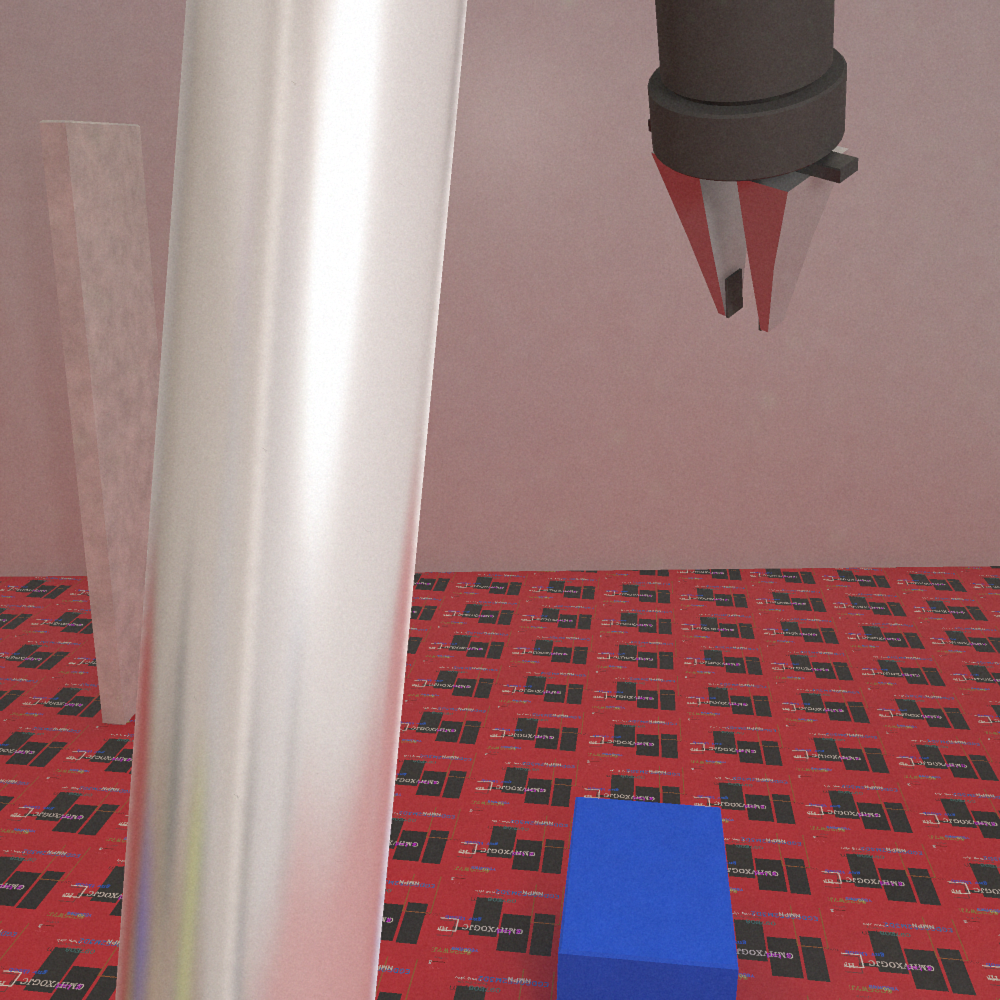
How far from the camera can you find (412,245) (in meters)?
0.17

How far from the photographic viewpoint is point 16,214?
298.4 centimetres

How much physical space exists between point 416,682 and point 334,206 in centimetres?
253.6

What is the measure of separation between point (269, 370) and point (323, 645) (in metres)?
0.04

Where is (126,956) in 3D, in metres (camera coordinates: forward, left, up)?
(0.177, 0.059, -0.072)

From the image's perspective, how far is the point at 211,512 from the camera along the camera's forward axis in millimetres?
163

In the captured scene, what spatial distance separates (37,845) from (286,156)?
212.5 centimetres

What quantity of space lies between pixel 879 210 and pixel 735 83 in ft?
9.59

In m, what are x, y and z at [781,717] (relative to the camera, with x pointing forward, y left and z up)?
(2.496, -0.621, -0.480)

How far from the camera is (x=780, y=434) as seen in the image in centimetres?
327.1

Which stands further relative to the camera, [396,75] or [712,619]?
[712,619]

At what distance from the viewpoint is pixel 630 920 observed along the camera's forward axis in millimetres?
1512

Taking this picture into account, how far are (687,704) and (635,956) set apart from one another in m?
1.14

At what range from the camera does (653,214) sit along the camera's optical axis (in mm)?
3069

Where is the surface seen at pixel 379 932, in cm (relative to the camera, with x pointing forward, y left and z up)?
(18.7, 2.0, -7.2)

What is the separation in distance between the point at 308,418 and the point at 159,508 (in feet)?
0.10

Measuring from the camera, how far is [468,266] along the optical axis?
121.43 inches

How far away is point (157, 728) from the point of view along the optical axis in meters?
0.17

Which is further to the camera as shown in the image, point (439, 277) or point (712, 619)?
point (712, 619)

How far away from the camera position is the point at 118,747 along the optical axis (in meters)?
2.35
